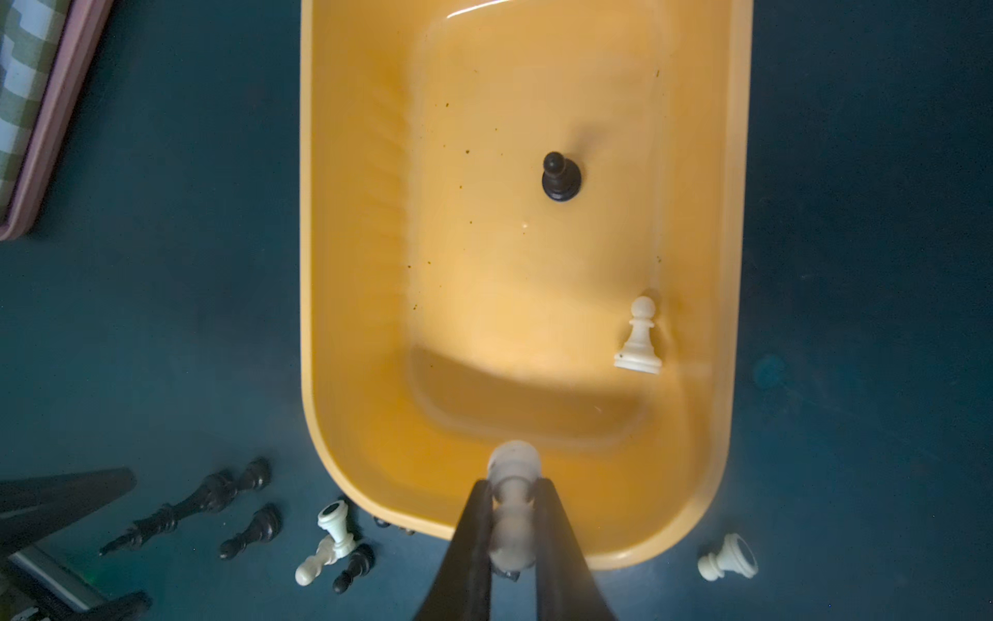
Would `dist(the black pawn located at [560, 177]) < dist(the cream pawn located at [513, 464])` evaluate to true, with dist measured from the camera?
No.

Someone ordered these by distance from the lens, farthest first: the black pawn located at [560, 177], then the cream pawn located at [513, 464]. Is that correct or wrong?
Correct.

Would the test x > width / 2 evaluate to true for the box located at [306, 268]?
No.

